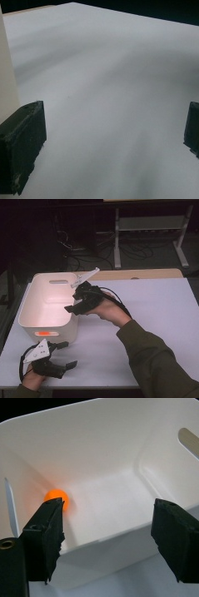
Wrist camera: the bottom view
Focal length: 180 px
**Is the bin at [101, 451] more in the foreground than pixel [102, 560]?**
No.

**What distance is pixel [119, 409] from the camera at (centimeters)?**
Looks like 26.6 cm.

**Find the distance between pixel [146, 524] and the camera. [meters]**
Roughly 0.114 m from the viewpoint.

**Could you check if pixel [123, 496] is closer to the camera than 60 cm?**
Yes.

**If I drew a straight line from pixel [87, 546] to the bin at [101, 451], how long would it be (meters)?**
About 0.217 m.

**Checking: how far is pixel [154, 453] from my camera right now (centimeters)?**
It's about 32.9 cm away.

